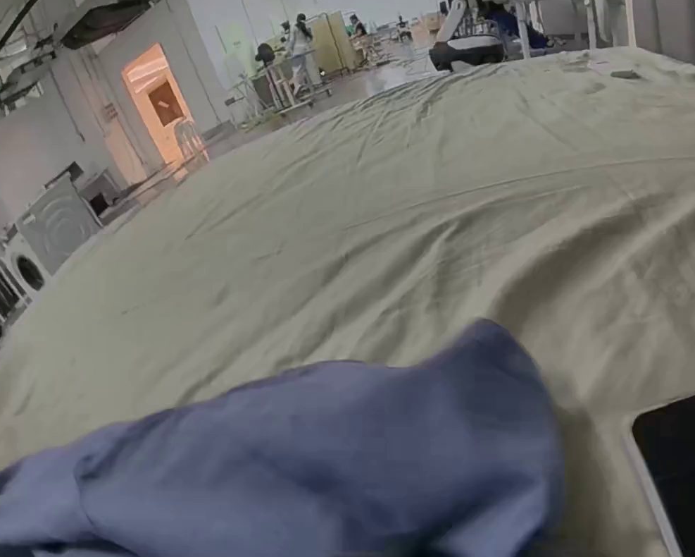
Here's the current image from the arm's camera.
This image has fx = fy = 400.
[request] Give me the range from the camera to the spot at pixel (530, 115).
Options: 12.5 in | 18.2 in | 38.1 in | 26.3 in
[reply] 18.2 in
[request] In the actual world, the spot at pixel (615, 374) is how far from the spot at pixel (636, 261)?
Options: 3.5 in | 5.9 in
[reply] 3.5 in
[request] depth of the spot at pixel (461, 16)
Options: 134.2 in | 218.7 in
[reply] 134.2 in
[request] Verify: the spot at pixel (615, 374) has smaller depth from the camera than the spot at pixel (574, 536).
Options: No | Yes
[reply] No
